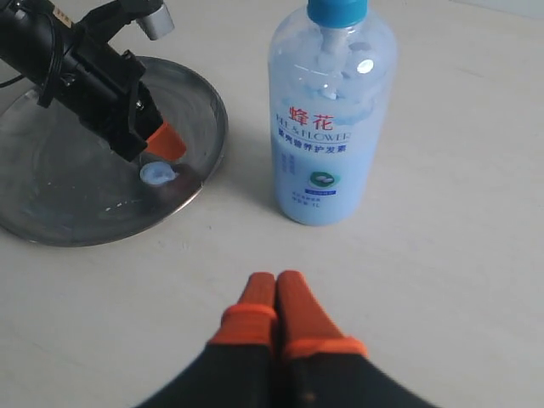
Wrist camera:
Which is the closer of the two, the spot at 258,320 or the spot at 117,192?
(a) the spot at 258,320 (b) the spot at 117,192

(a) the spot at 258,320

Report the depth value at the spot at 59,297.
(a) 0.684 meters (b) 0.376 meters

(b) 0.376 meters

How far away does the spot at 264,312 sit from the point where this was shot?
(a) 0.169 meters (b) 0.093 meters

(b) 0.093 meters

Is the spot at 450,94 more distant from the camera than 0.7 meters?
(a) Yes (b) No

(b) No

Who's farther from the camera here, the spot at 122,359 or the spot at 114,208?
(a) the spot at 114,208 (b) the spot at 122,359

(a) the spot at 114,208

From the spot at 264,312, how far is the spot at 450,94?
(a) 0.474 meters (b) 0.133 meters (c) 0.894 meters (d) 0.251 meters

(a) 0.474 meters

